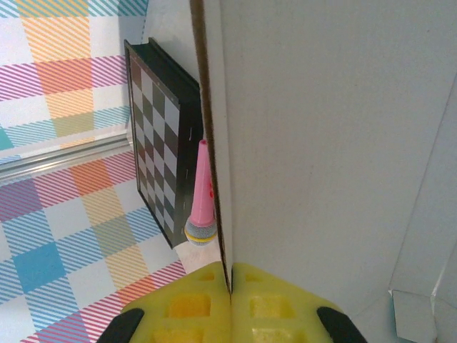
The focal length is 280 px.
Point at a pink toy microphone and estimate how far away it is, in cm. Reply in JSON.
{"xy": [201, 229], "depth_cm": 42.2}
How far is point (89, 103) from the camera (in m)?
0.614
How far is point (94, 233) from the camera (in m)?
0.719
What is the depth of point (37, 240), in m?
0.667
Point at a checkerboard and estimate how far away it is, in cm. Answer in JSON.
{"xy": [167, 125], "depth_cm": 39.2}
